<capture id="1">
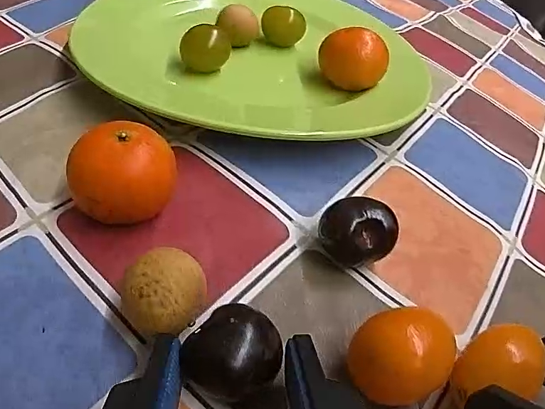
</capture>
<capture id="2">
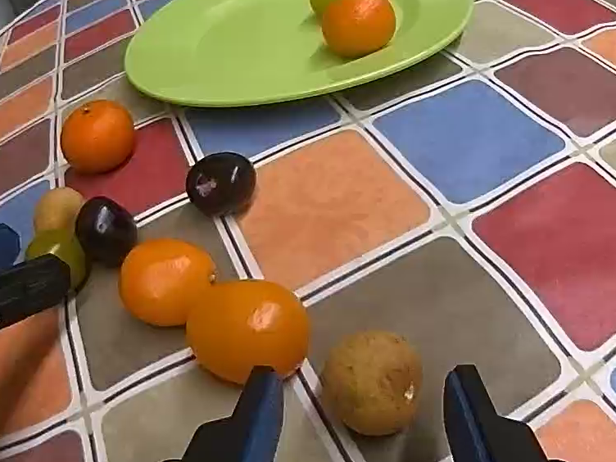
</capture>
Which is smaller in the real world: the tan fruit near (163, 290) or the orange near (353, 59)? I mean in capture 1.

the tan fruit

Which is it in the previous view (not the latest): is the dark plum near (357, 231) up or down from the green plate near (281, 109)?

down

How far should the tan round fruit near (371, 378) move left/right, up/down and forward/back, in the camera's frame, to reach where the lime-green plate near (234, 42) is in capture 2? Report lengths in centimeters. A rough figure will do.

left 8 centimetres / up 16 centimetres / forward 17 centimetres

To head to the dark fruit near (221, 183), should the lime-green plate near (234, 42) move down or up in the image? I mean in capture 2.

down

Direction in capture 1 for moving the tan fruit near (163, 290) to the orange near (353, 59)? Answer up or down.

up

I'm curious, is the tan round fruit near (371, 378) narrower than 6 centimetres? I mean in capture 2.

yes

